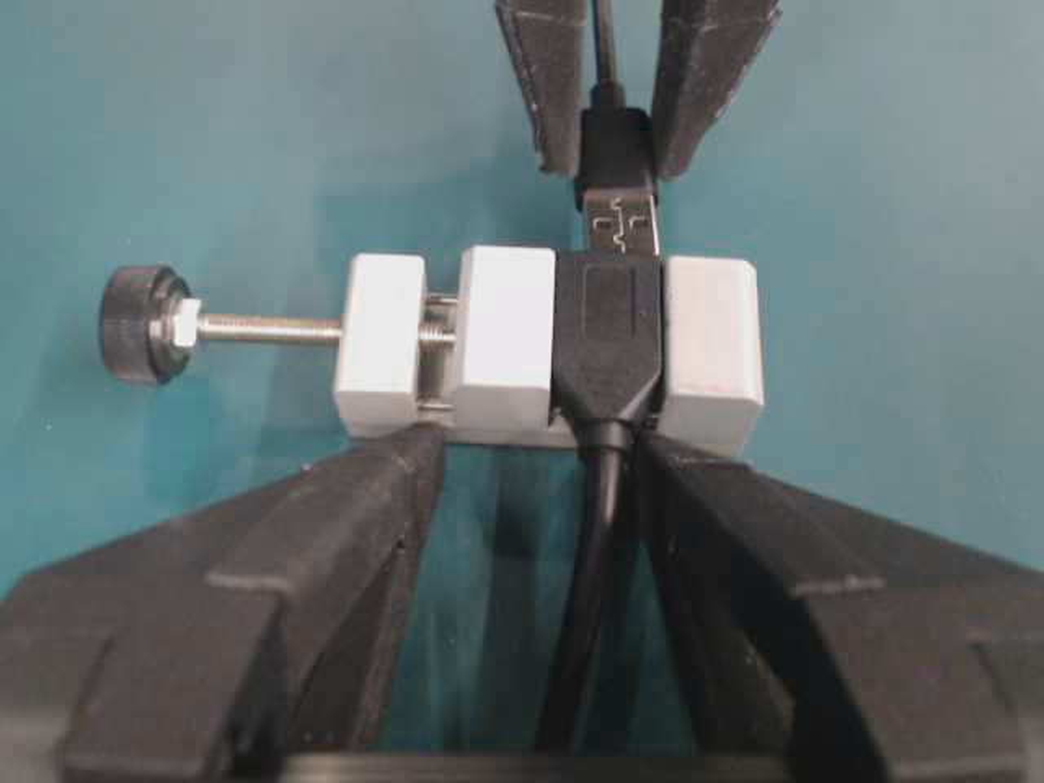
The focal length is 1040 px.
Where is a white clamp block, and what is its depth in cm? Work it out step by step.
Position in the image: (508, 335)
Edge pixels: (494, 427), (501, 246)
Apparent size = √((501 − 494)² + (427 − 246)²) = 181 px
Real size ≈ 2.7 cm
Distance from the camera = focal length × real size ÷ apparent size = 1040 × 2.7 ÷ 181 = 15.5 cm
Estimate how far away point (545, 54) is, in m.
0.14
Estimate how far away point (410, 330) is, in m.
0.15
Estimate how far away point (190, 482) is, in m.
0.16
